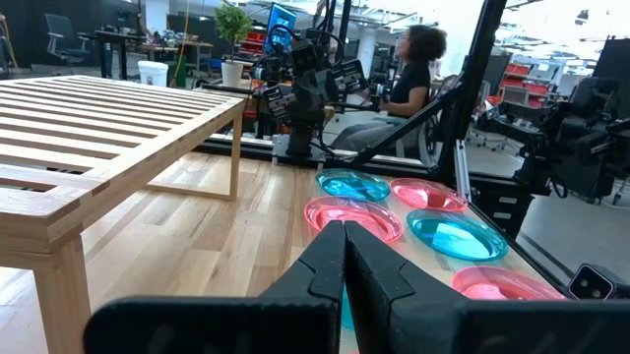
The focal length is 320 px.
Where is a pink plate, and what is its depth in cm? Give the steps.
Position in the image: (327, 207)
Endpoints: (304, 210), (401, 225)
Span in the image = sqrt((401 - 304)**2 + (225 - 210)**2) = 98 px
True span ~ 16.7 cm
Depth = focal length * true span / span in the image = 320 * 16.7 / 98 = 54.5 cm
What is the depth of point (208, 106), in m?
0.407
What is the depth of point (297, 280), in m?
0.064
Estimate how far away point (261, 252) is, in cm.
42.1
